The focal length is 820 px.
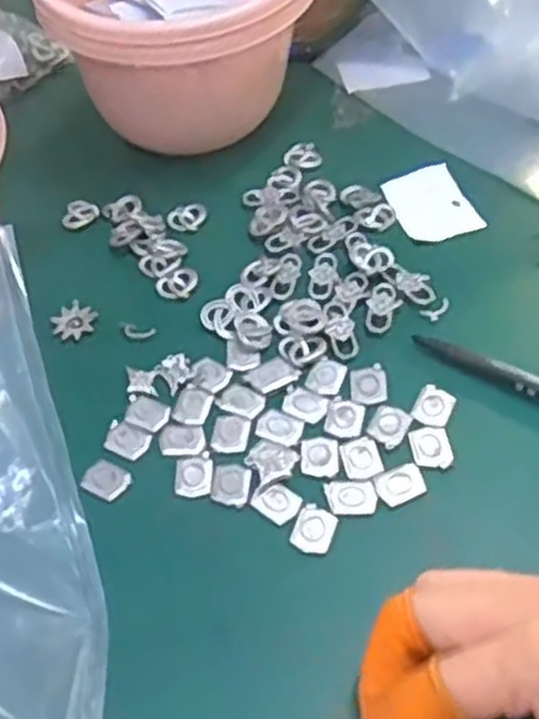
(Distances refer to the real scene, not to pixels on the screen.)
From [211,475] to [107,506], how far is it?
0.047 meters

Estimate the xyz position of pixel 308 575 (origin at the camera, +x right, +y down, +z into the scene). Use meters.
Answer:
(0.015, 0.086, 0.322)

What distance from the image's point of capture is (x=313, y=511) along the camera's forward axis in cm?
33.9

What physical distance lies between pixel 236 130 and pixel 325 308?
14.1 cm

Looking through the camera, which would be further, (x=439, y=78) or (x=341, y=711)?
(x=439, y=78)

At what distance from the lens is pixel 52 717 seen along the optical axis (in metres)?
0.279

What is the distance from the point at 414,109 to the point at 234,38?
0.139 metres

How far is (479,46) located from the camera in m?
0.530

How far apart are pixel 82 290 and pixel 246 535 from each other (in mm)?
166

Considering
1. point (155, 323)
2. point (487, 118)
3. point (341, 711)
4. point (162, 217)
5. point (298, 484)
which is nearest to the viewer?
point (341, 711)

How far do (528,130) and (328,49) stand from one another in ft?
0.466

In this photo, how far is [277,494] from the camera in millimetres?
344

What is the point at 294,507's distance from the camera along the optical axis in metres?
0.341

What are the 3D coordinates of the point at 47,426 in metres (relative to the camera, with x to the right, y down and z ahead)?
(-0.086, 0.026, 0.309)

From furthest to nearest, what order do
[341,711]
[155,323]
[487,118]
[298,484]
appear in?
[487,118], [155,323], [298,484], [341,711]

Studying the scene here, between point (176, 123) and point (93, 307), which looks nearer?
point (93, 307)

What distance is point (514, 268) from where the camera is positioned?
429 millimetres

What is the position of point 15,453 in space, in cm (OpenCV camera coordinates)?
(-9.8, 3.6, 30.7)

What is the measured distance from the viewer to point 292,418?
1.214ft

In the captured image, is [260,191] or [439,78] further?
[439,78]

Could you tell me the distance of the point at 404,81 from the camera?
533 mm

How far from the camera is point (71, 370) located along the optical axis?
39.0cm

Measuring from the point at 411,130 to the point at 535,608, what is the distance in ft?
1.103
